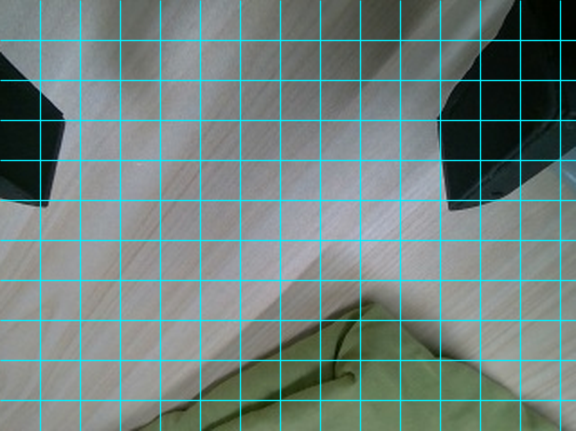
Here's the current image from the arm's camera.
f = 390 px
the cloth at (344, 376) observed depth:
12.7 centimeters.
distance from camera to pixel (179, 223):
13.6 centimeters.
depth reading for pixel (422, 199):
13.6 centimeters.
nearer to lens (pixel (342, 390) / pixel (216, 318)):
Pixel (342, 390).
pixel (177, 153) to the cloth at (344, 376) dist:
9.0 centimeters.
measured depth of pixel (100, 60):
11.0 centimeters.
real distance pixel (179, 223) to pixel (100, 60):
5.6 centimeters.
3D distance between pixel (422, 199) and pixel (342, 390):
6.9 centimeters.
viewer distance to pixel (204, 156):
12.5 centimeters.
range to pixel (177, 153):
12.4 centimeters.
